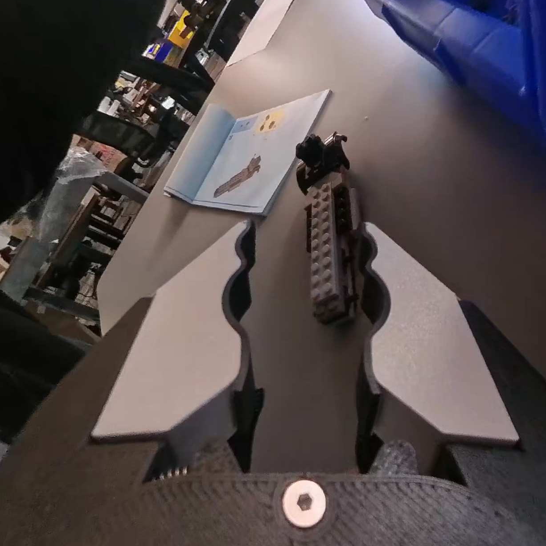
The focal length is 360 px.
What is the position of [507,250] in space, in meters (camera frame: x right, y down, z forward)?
(0.092, -0.009, 0.132)

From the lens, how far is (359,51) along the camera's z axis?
11.58 inches

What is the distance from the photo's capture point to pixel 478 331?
8.2 centimetres

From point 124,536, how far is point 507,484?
57 millimetres

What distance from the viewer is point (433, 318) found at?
0.09 meters

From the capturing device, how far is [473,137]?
0.543 ft

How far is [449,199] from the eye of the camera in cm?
16.2

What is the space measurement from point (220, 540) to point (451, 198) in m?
0.16

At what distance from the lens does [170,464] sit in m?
0.07

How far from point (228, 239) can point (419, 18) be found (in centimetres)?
13.1

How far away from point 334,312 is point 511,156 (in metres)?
0.11

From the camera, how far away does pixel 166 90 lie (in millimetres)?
3093

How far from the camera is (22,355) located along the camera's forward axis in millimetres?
280

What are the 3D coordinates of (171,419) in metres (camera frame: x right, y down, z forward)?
(-0.018, 0.026, 0.068)

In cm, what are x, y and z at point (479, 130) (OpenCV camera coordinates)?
(10.2, -7.1, 16.4)

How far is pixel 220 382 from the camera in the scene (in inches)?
2.91

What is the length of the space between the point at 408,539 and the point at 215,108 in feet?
1.60
